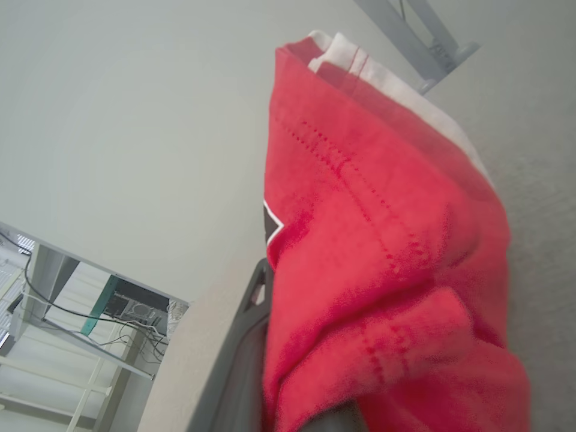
[request] In this picture, how far from the camera is the point at (564, 269)? Give it in mm. Answer in a sentence.
[reply] The distance between the camera and the point at (564, 269) comes out to 119 millimetres.
[request] In this picture, how far from the camera is the point at (2, 344)? Give it in mm. Answer in a sentence.
[reply] The distance between the camera and the point at (2, 344) comes out to 1721 millimetres.
[request] In this picture, how far from the camera is the point at (79, 65)? Give it in mm. Answer in a sentence.
[reply] The distance between the camera and the point at (79, 65) comes out to 545 millimetres.
[request] In this picture, how far from the camera is the point at (189, 347)? Give it in mm. Answer in a sentence.
[reply] The distance between the camera and the point at (189, 347) comes out to 455 millimetres.
[request] In this picture, how far from the camera is the point at (173, 94)? Give it in mm. Answer in a sentence.
[reply] The distance between the camera and the point at (173, 94) comes out to 580 millimetres.
[request] In this picture, how far from the camera is the point at (531, 320)? Give it in mm. Answer in a sentence.
[reply] The distance between the camera and the point at (531, 320) comes out to 118 millimetres.
[request] Compute the depth of the point at (52, 98) in camera coordinates. Give it in mm. Answer in a sentence.
[reply] The camera sees the point at (52, 98) at a depth of 580 millimetres.
